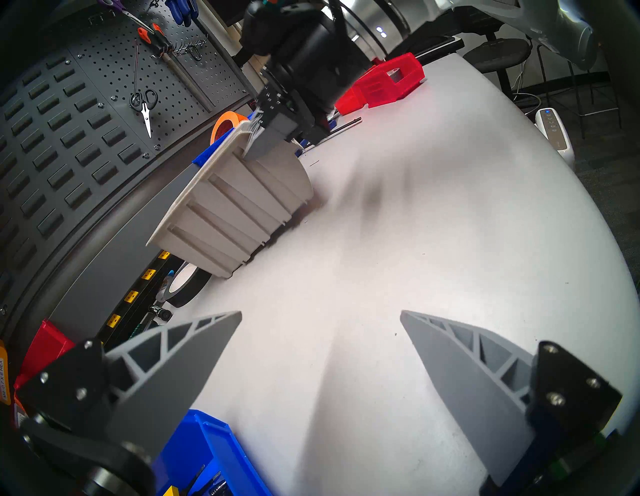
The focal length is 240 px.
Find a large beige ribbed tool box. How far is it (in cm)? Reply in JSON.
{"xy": [232, 205], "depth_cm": 30.4}
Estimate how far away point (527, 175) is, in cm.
18.2
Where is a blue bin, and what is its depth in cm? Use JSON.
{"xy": [218, 443], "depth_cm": 13.8}
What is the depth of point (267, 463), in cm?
14.1
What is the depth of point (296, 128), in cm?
23.0
